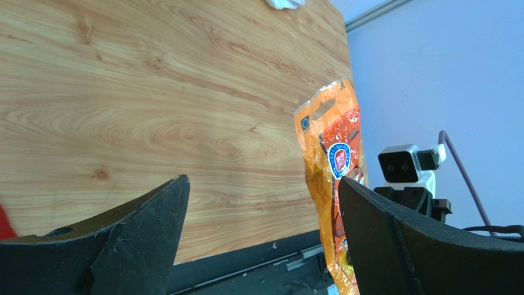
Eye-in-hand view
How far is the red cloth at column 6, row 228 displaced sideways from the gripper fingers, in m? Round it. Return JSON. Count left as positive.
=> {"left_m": 0.22}
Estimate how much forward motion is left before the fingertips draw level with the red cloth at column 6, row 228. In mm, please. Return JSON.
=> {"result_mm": 8}
